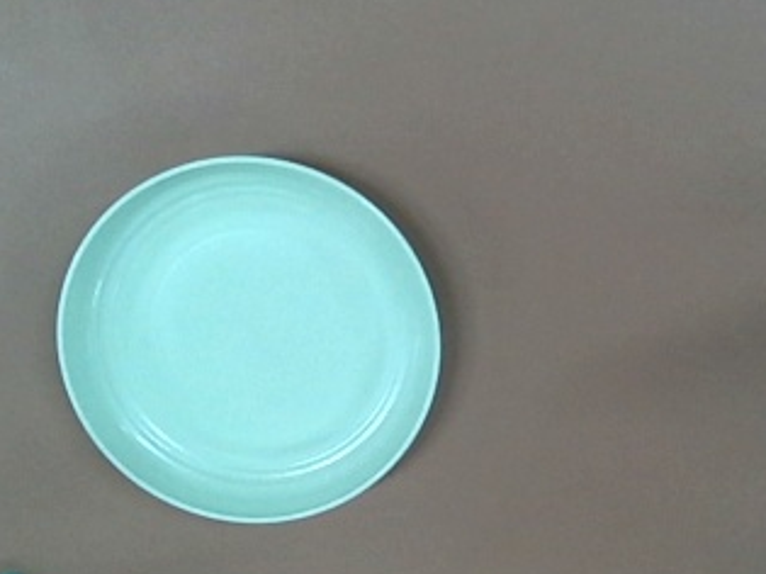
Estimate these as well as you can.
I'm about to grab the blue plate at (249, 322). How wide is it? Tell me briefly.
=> roughly 20 cm
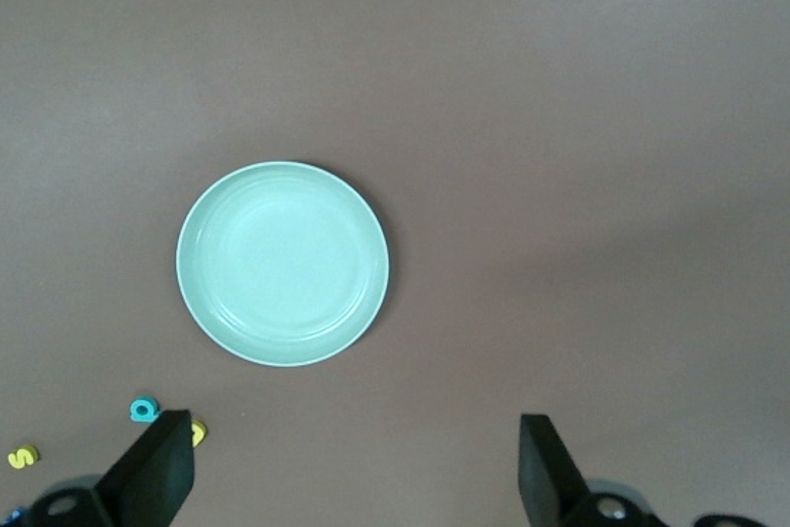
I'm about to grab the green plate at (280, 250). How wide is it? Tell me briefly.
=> roughly 20 cm
